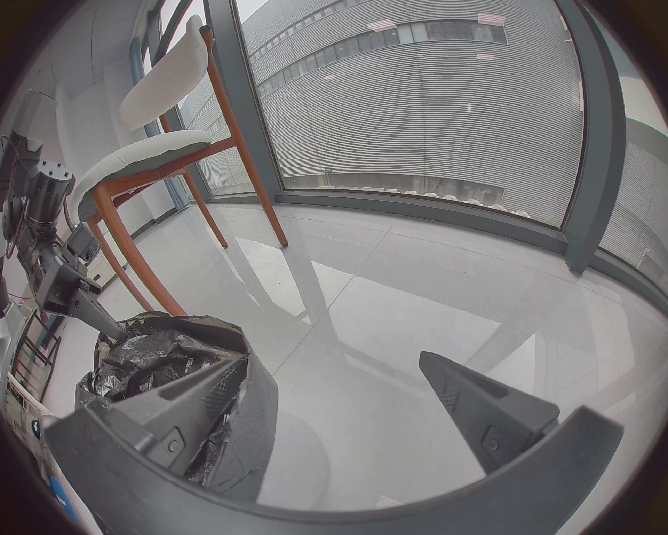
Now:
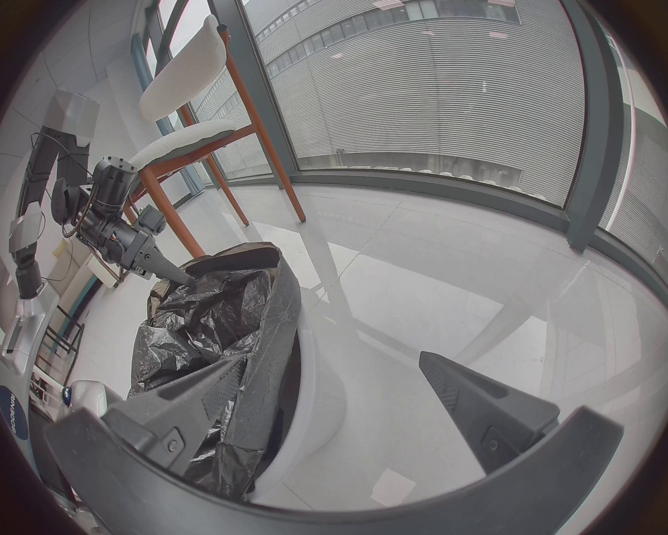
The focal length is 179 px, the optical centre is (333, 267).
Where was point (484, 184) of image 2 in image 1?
[475, 205]
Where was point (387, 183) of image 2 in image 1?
[376, 205]
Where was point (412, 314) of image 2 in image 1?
[406, 359]
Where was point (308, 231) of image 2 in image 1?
[291, 257]
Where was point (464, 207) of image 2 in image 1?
[457, 231]
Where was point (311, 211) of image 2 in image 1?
[295, 235]
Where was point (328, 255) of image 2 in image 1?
[311, 286]
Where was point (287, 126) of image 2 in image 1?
[274, 144]
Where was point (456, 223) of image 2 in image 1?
[451, 249]
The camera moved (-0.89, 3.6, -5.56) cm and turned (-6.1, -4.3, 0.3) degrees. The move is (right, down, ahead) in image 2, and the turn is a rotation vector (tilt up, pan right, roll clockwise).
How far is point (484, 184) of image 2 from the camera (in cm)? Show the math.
Same point in image 1: (475, 205)
Lens distortion: too large to triangulate
Depth ≈ 53.8 cm
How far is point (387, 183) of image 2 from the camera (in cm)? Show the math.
Same point in image 1: (376, 205)
Lens distortion: too large to triangulate
Depth ≈ 72.6 cm
